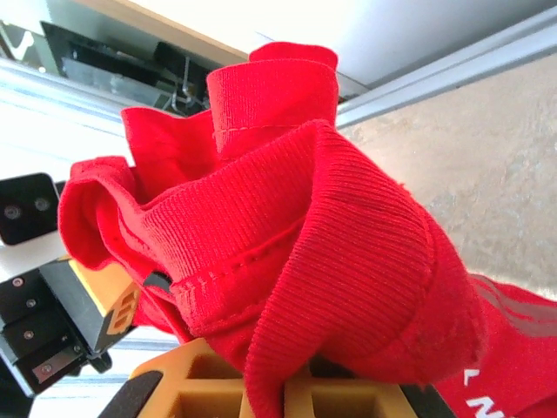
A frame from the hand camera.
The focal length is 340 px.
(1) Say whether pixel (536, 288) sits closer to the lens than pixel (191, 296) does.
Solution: no
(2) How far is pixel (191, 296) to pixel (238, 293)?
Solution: 9 mm
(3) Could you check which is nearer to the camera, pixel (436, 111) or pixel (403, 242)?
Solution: pixel (403, 242)
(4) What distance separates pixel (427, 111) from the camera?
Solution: 387 mm
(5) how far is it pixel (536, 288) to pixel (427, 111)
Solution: 216 mm
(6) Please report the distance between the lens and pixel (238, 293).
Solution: 64 mm
